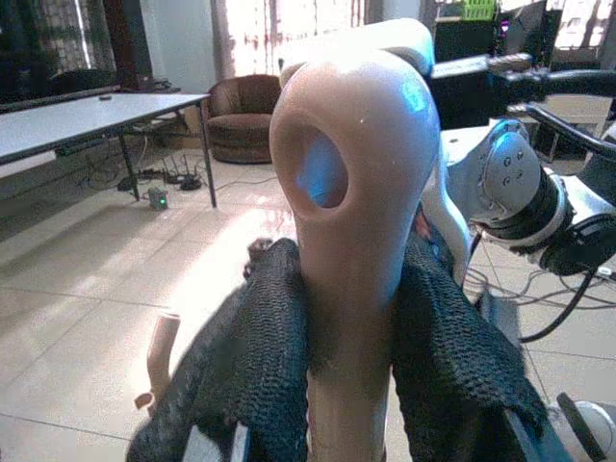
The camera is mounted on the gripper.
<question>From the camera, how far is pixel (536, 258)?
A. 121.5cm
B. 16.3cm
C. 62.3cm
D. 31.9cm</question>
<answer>D. 31.9cm</answer>
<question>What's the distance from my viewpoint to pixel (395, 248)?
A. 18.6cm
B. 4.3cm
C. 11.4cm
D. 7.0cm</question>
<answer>D. 7.0cm</answer>
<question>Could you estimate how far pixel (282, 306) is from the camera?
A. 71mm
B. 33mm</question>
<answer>A. 71mm</answer>
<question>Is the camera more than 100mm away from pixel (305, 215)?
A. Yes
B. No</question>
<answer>B. No</answer>
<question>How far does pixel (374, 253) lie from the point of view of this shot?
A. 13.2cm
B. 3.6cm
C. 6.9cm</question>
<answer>C. 6.9cm</answer>
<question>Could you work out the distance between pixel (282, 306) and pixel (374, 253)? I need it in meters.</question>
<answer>0.019m.</answer>
